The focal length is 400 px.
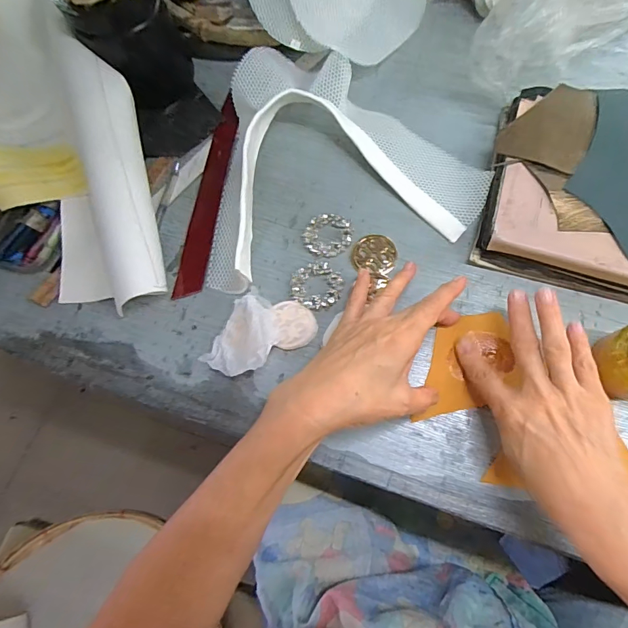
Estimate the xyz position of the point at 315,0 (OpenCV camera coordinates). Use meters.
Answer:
(0.004, -0.338, 0.446)

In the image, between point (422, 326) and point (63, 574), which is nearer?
point (422, 326)

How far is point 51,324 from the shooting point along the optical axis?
1.411 ft

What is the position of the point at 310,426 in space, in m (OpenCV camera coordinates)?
(-0.001, 0.077, 0.277)

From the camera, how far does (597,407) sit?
0.27 metres

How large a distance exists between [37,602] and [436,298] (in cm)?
66.8

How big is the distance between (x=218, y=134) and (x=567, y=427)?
44.6cm

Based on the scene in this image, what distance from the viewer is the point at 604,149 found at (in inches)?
14.12

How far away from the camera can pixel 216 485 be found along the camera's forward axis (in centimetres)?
29.1

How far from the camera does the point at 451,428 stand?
34.4cm

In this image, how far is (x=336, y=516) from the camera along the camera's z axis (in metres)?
0.47

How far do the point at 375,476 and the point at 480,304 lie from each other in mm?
188

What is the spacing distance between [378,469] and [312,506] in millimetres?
174

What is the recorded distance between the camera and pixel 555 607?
1.492 feet

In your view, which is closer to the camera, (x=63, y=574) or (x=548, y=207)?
(x=548, y=207)

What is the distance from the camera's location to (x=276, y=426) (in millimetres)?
284

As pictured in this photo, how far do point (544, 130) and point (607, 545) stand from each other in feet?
1.18

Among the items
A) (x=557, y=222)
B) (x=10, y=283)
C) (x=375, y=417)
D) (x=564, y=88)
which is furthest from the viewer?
(x=10, y=283)

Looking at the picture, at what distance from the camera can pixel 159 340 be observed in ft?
1.34

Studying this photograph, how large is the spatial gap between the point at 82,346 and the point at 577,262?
18.51 inches

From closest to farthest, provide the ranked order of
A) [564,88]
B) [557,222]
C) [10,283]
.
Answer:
[557,222] → [564,88] → [10,283]

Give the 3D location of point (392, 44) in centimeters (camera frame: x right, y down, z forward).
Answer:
(9.6, -32.2, 48.2)

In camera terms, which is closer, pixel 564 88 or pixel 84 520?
pixel 564 88
